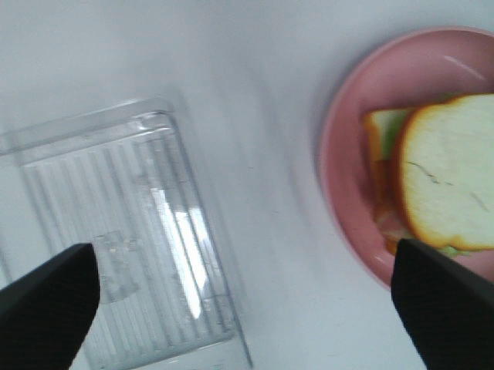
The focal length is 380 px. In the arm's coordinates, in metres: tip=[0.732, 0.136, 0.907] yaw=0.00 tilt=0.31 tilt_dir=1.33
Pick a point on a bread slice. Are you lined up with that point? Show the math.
Bread slice: at (443, 154)
Spot straight below the gripper: (223, 193)
Gap right in the picture ≈ 0.141 m
Gap up in the picture ≈ 0.034 m
Picture right, in the arm's axes = (cos(yaw), sin(yaw)) = (cos(0.00), sin(0.00)) = (1.000, 0.000)
Picture up, in the arm's axes = (-sin(yaw), cos(yaw)) = (0.000, 1.000)
Move = gap right * picture right + gap up * picture up = 0.141 * (1.000, 0.000) + 0.034 * (0.000, 1.000) = (0.141, 0.034) m
New position = tip + move = (0.732, 0.136) + (0.141, 0.034) = (0.873, 0.170) m
Distance to move = sqrt(0.141^2 + 0.034^2) = 0.145 m
Lined up (within 0.02 m)? 0.145 >= 0.02, so no
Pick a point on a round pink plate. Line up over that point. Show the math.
Round pink plate: at (429, 63)
Spot straight below the gripper: (223, 193)
Gap right in the picture ≈ 0.156 m
Gap up in the picture ≈ 0.103 m
Picture right, in the arm's axes = (cos(yaw), sin(yaw)) = (cos(0.00), sin(0.00)) = (1.000, 0.000)
Picture up, in the arm's axes = (-sin(yaw), cos(yaw)) = (0.000, 1.000)
Move = gap right * picture right + gap up * picture up = 0.156 * (1.000, 0.000) + 0.103 * (0.000, 1.000) = (0.156, 0.103) m
New position = tip + move = (0.732, 0.136) + (0.156, 0.103) = (0.888, 0.239) m
Distance to move = sqrt(0.156^2 + 0.103^2) = 0.187 m
Lined up to begin with (within 0.02 m)? 0.187 >= 0.02, so no
